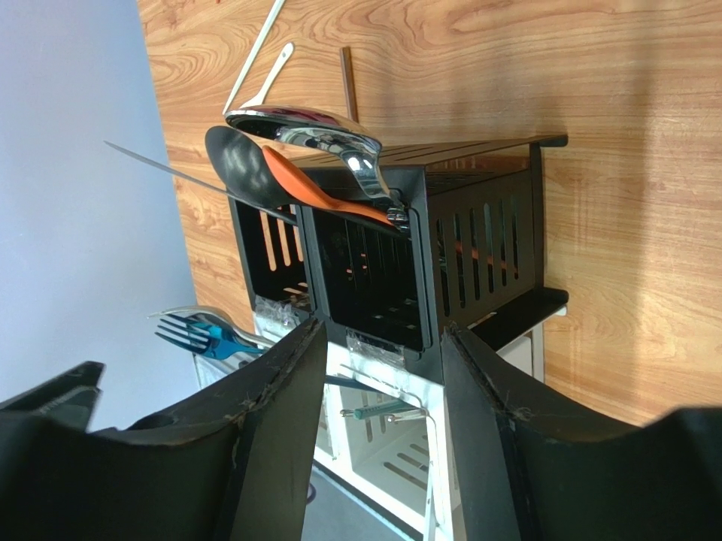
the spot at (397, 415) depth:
226 mm
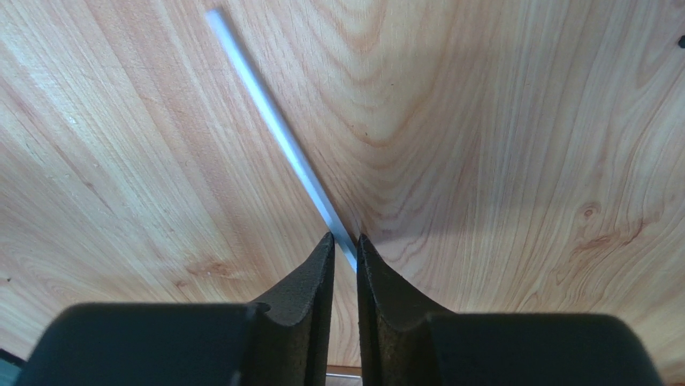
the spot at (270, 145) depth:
121 mm
